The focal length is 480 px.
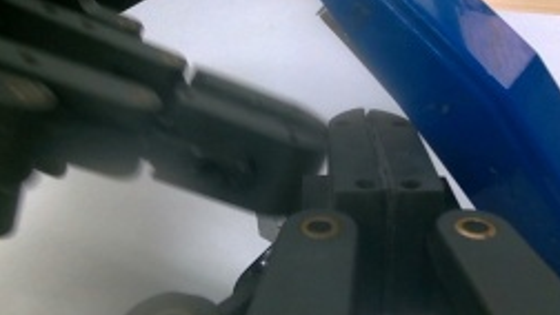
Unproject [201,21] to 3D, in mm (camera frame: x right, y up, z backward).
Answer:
(-63, 112, -394)

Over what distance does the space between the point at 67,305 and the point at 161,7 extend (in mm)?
318

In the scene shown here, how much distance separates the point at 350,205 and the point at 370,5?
32 mm

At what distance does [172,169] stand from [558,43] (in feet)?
0.736

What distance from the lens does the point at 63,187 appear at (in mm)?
255

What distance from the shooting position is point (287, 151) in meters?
0.118

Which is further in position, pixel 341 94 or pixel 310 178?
pixel 341 94

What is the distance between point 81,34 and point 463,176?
0.341ft

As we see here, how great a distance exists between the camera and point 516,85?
0.229 feet

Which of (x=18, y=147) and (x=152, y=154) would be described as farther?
(x=152, y=154)

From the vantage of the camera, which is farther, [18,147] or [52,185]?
[52,185]

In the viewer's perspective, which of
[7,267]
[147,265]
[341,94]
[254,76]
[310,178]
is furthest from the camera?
[254,76]

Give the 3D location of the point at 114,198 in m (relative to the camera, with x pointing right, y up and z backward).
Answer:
(-0.077, -0.019, -0.237)

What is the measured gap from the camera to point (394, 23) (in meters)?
0.072

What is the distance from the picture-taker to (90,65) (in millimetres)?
133

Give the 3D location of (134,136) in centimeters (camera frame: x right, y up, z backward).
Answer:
(-3.1, 0.5, -10.9)

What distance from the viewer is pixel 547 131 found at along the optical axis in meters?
0.070

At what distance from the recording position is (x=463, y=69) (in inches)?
2.68

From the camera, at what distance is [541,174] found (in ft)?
0.221

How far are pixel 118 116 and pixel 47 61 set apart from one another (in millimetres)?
20

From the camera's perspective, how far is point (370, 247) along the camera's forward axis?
0.257 ft

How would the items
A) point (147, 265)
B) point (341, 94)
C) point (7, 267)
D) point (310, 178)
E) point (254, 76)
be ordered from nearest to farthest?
point (310, 178) → point (147, 265) → point (7, 267) → point (341, 94) → point (254, 76)

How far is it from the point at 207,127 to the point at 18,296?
0.137m
